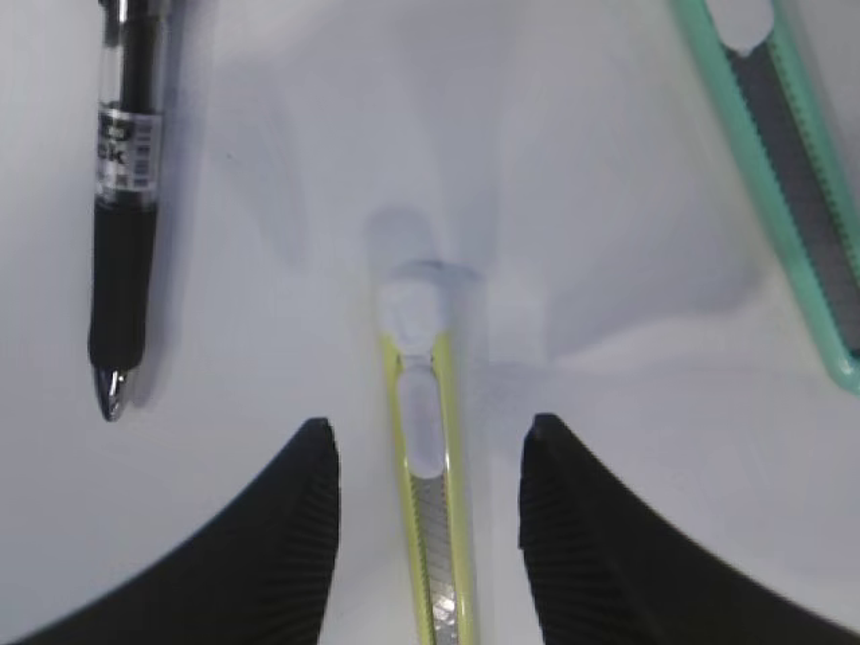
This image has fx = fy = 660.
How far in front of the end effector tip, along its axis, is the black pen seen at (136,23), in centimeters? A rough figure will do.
About 3 centimeters, forward only.
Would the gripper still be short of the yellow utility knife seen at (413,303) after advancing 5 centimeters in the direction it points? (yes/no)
no
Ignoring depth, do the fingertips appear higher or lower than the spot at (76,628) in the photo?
The fingertips are higher in the photo.
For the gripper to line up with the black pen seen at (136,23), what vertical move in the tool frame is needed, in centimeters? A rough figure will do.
About 7 centimeters up.
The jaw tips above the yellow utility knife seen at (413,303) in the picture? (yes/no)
No.
